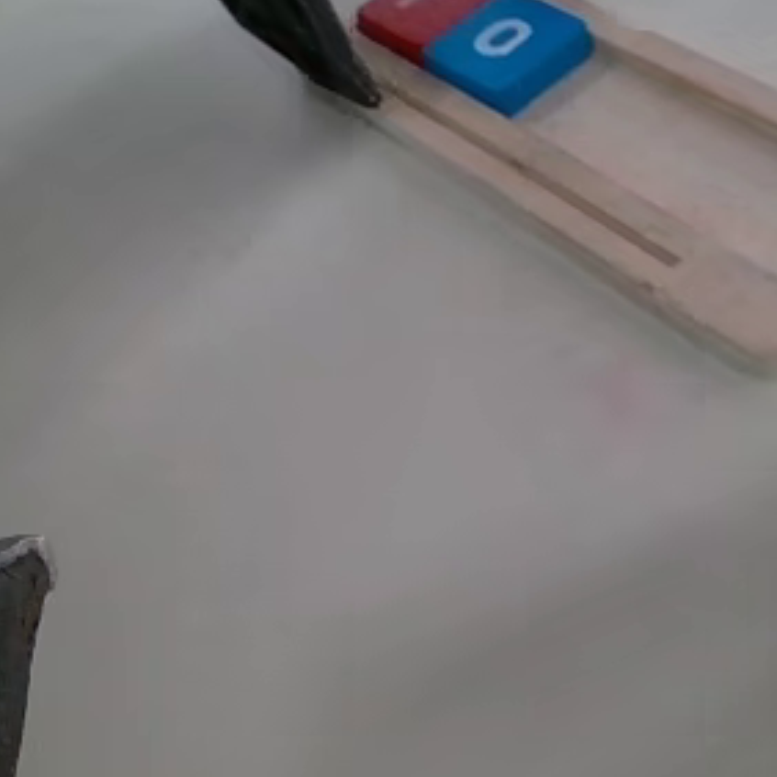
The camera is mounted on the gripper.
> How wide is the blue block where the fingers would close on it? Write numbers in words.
Three centimetres.
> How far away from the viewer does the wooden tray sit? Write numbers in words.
Twenty-two centimetres.
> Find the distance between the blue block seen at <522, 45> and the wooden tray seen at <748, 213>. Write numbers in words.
Eight centimetres.
